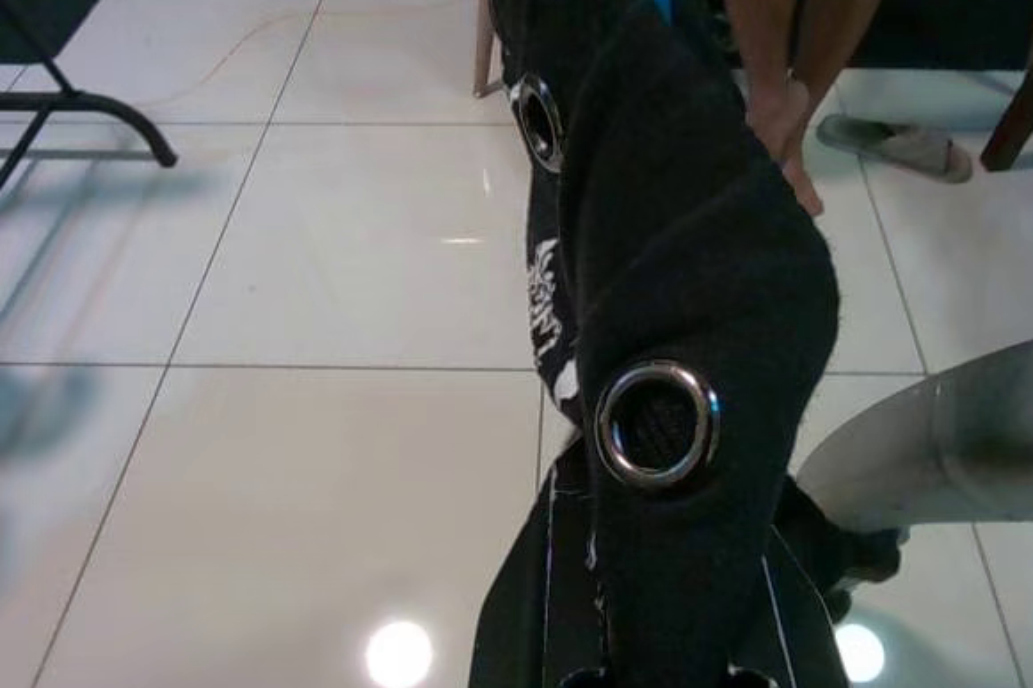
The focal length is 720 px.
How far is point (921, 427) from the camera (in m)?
0.419
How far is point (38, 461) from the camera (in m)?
0.894
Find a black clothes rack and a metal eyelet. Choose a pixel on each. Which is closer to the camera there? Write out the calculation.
Black clothes rack: at (68, 98), depth ≈ 106.5 cm
Metal eyelet: at (658, 370), depth ≈ 6.6 cm
Depths: 6.6 < 106.5
Answer: metal eyelet
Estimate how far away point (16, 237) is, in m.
1.095
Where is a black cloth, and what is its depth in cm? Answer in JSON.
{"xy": [678, 251], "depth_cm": 7.1}
